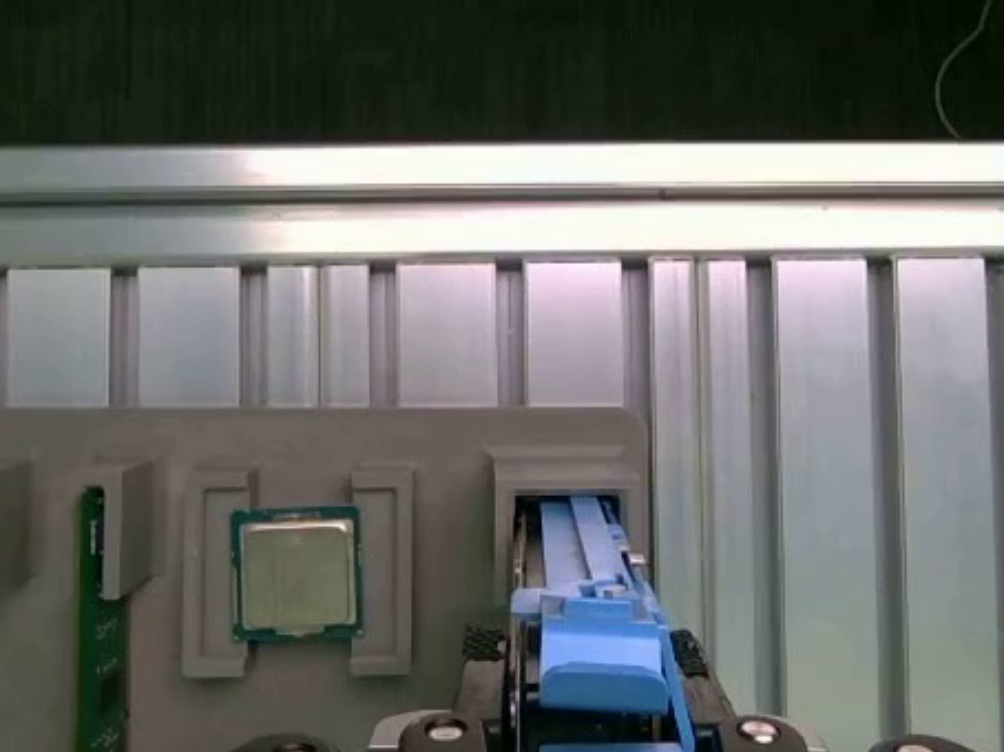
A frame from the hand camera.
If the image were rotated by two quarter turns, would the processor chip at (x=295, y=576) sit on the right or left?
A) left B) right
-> B
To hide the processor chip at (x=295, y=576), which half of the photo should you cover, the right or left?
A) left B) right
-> A
